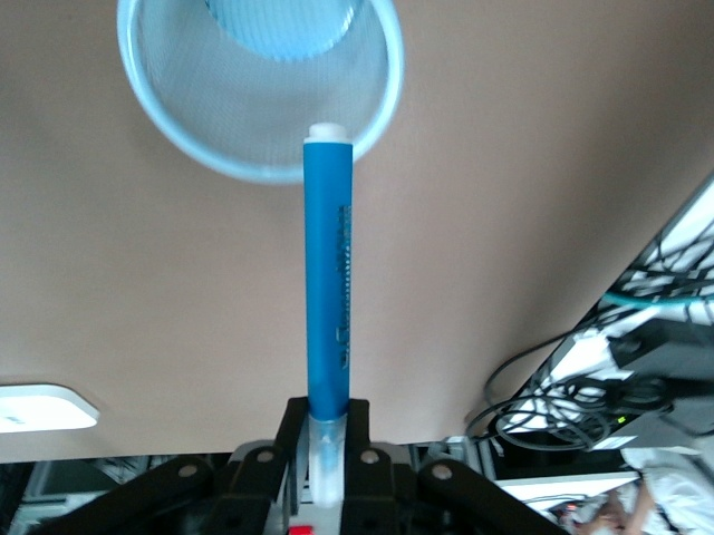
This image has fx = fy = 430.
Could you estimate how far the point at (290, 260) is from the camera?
about 37.0 cm
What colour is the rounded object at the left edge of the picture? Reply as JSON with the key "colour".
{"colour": "white"}
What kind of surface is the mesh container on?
A plain beige tabletop
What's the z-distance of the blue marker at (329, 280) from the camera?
about 13.2 cm
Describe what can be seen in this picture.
A dark gripper holds an upright marker over a plain beige surface, with a round mesh container near the top. A white rounded object sits at the left edge. On the right, beyond the edge of the surface, there is a tangle of cables and part of a person.
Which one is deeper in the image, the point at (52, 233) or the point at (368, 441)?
the point at (52, 233)
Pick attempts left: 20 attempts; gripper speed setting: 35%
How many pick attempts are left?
20 attempts
